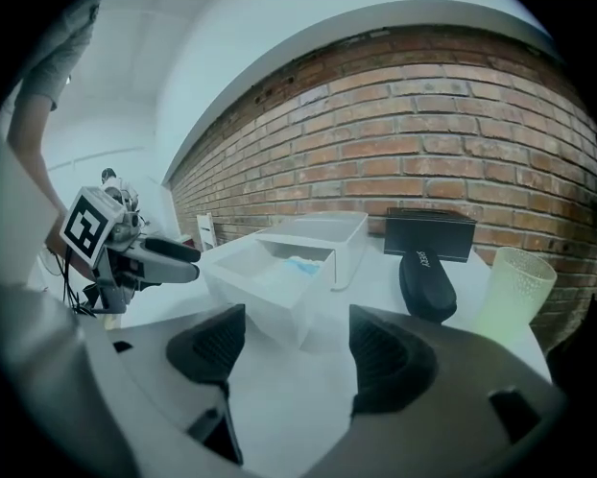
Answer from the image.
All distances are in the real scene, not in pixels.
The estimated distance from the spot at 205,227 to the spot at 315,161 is 0.966 m.
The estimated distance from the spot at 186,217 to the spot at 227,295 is 1.921 m.
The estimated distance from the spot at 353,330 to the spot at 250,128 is 0.805 m.
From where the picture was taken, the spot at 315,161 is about 0.461 m away.
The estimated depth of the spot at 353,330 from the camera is 0.081 m.
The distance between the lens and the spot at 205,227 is 1.007 m.
